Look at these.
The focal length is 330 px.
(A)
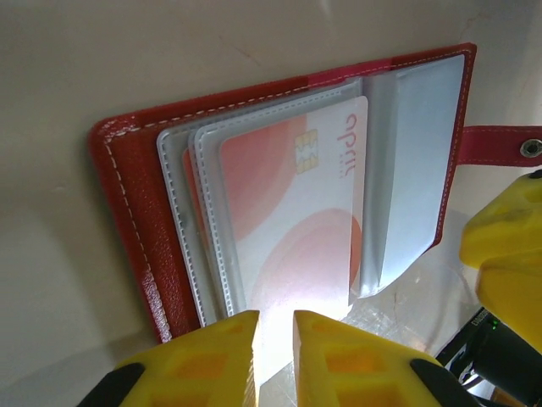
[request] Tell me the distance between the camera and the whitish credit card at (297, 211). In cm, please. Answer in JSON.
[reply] {"estimate_cm": 9.9}
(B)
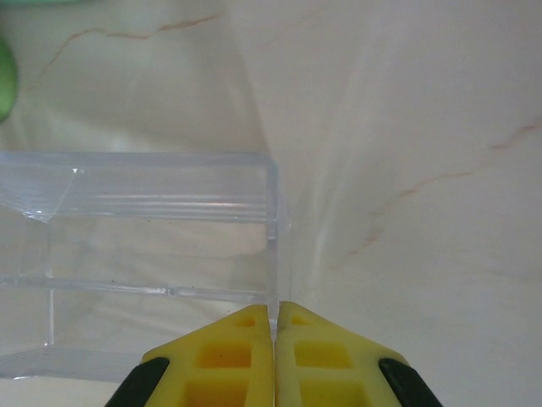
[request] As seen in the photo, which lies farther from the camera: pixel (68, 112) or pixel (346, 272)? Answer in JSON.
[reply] {"estimate": "pixel (68, 112)"}
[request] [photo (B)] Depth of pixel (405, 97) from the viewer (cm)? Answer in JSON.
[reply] {"estimate_cm": 11.8}
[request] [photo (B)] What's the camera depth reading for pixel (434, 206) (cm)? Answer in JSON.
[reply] {"estimate_cm": 11.9}
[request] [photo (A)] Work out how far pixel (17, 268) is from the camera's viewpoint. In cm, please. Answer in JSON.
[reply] {"estimate_cm": 6.6}
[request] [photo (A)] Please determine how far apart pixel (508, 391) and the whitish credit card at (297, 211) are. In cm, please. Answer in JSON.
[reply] {"estimate_cm": 37.4}
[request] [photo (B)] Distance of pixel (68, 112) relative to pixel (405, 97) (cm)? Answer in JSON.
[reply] {"estimate_cm": 14.6}
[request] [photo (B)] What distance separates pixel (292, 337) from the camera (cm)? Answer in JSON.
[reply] {"estimate_cm": 7.1}
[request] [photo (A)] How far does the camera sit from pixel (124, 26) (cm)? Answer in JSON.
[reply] {"estimate_cm": 6.4}
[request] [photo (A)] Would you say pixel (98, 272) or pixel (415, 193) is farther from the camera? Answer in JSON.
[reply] {"estimate": "pixel (415, 193)"}
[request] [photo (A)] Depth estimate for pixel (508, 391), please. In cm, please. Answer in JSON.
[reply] {"estimate_cm": 32.9}
